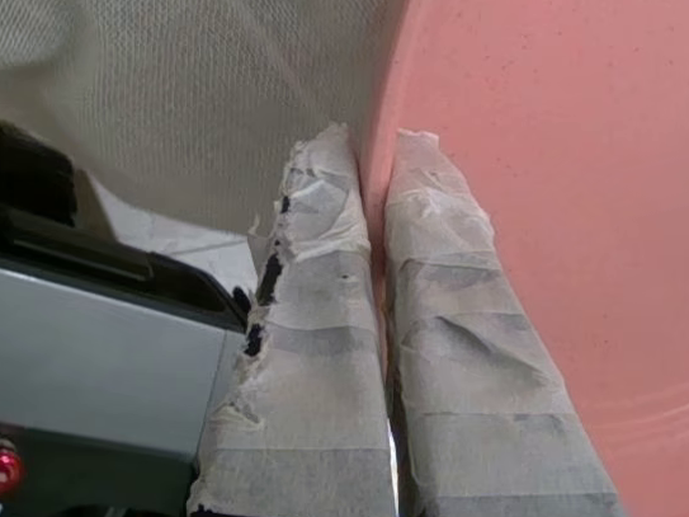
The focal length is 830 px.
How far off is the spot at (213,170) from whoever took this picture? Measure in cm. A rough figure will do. 17 centimeters
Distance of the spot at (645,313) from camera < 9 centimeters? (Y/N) N
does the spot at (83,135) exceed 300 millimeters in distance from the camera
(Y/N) N
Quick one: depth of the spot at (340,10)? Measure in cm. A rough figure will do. 14 centimeters
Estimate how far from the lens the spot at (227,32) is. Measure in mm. 141 millimeters
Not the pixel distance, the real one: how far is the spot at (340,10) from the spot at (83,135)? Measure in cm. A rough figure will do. 6 centimeters
